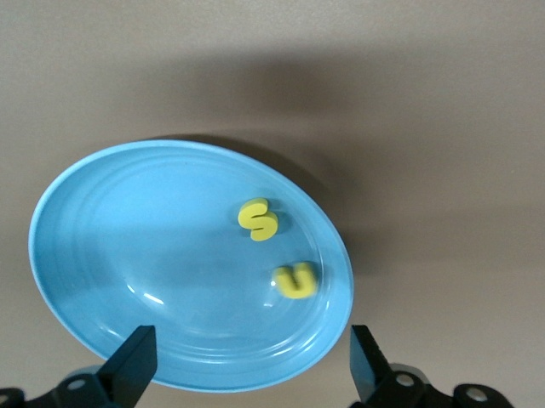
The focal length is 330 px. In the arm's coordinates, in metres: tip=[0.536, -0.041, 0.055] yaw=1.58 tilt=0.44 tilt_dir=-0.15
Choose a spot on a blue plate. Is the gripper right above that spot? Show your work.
Blue plate: pixel (139, 241)
Going straight down, the gripper lands at: (264, 262)
Offset right in the picture ≈ -0.080 m
Offset up in the picture ≈ 0.015 m
Picture right, in the arm's axes = (cos(yaw), sin(yaw)) = (cos(1.58), sin(1.58)) = (-0.009, 1.000)
Picture up, in the arm's axes = (-sin(yaw), cos(yaw)) = (-1.000, -0.009)
Move = offset right · picture right + offset up · picture up = -0.080 · (-0.009, 1.000) + 0.015 · (-1.000, -0.009) = (-0.014, -0.080) m
Target = tip + move = (0.536, -0.041) + (-0.014, -0.080) = (0.522, -0.121) m
Length of the move = √((-0.014)² + (-0.080)²) = 0.081 m
Lined up (within 0.02 m)? 0.081 ≥ 0.02, so no
